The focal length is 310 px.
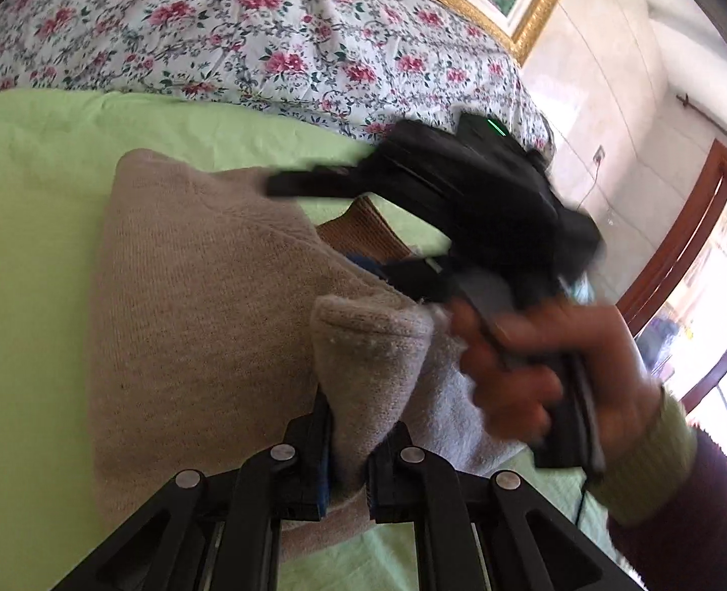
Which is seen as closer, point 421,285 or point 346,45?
point 421,285

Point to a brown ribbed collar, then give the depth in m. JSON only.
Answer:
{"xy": [369, 226], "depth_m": 0.332}

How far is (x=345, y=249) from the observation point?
1.021 feet

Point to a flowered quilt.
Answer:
(252, 38)

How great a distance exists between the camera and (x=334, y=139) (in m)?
0.412

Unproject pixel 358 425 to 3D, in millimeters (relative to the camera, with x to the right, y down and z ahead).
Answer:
(-1, 37, 85)

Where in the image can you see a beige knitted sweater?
[203, 297]

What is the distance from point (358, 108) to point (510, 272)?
1.210ft

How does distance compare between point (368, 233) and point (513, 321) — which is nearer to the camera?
point (513, 321)

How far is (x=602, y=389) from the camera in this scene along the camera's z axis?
102mm

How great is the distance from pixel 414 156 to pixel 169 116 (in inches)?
13.52

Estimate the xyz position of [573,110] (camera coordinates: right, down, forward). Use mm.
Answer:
(818, -726, 850)

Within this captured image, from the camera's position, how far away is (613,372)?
0.099m

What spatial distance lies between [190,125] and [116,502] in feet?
1.253

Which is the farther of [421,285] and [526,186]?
[421,285]

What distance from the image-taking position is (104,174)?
22.5cm

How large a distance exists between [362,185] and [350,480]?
11.7 cm

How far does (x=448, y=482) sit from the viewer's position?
0.213 ft

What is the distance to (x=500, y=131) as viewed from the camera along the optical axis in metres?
0.167

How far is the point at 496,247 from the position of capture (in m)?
0.136
